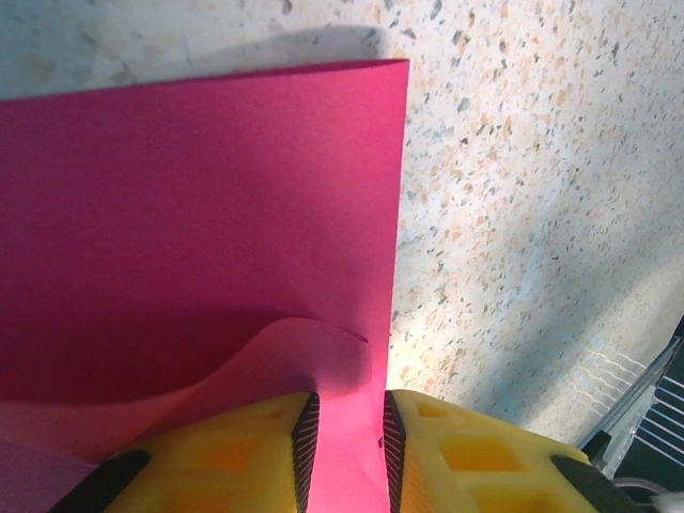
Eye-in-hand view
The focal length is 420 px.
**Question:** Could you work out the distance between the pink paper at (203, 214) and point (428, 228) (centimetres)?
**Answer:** 5.5

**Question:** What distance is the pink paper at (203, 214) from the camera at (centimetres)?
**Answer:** 5.6

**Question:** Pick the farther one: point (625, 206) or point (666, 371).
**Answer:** point (666, 371)

